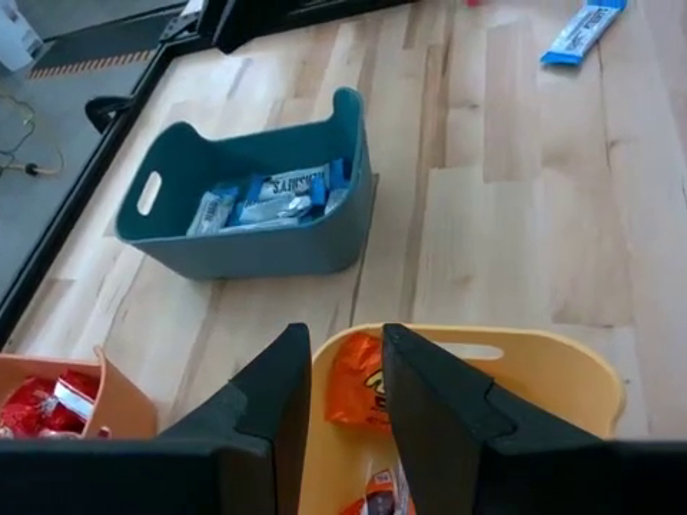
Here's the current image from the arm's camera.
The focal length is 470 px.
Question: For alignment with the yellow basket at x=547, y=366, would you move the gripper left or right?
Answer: right

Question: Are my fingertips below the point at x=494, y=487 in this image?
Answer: Nope

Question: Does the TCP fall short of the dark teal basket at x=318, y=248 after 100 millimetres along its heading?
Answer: Yep

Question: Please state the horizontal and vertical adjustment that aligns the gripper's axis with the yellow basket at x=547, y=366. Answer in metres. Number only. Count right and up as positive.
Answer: [0.107, -0.069]

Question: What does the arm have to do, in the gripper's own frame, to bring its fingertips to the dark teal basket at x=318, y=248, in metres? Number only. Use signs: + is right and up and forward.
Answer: [-0.001, -0.048, 0.216]

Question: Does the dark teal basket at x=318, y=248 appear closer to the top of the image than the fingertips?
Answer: Yep

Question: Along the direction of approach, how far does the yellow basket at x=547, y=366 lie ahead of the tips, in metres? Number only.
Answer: 0.097

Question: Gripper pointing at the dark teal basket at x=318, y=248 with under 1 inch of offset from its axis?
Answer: Nope

